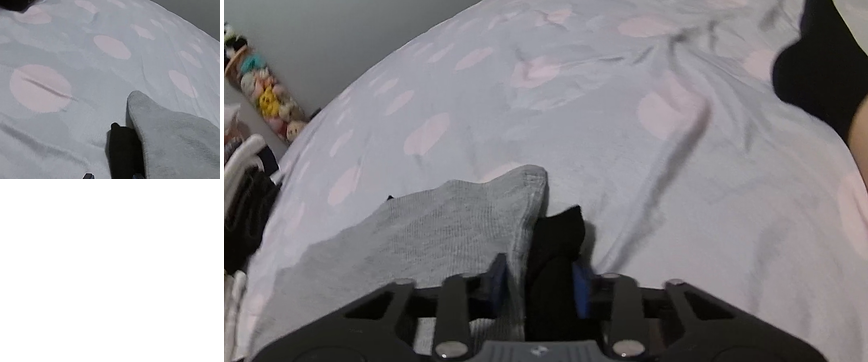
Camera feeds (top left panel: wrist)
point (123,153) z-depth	18.7 cm
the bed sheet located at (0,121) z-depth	16.5 cm
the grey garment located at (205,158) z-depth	21.9 cm
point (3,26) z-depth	28.4 cm
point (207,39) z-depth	93.2 cm
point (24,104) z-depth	19.2 cm
